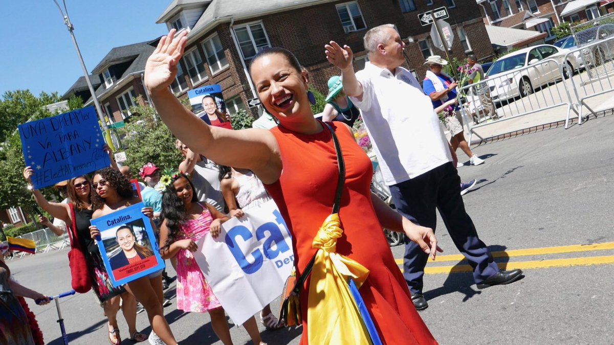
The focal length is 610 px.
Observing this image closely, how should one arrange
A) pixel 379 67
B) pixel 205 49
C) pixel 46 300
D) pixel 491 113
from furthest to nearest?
pixel 205 49, pixel 491 113, pixel 46 300, pixel 379 67

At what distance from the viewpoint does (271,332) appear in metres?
5.96

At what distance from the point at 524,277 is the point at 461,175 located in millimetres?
6189

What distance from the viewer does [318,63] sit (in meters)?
34.9

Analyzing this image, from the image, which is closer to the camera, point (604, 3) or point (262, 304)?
point (262, 304)

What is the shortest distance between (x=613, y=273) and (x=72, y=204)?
518 centimetres

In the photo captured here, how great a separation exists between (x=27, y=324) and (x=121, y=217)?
1339 millimetres

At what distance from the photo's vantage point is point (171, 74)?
207 cm

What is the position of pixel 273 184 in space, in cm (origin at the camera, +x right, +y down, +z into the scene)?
(-14, 5, 258)

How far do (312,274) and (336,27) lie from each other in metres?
35.3

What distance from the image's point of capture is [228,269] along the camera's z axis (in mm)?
5395

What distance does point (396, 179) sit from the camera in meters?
4.75

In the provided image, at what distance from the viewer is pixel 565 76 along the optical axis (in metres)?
21.5

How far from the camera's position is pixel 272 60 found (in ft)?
8.66

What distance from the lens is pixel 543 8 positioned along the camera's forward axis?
66812 mm

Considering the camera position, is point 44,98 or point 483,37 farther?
point 44,98

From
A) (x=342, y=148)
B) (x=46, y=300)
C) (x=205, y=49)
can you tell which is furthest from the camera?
(x=205, y=49)

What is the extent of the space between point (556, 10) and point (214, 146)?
7135 cm

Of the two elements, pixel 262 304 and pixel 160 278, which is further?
pixel 160 278

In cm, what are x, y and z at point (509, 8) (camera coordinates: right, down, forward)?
(2154, -1748, 6531)

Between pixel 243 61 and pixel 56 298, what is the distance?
2763 cm

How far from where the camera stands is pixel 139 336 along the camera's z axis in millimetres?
7219

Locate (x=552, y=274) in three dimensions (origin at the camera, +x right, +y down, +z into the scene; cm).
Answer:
(190, 79, 474)
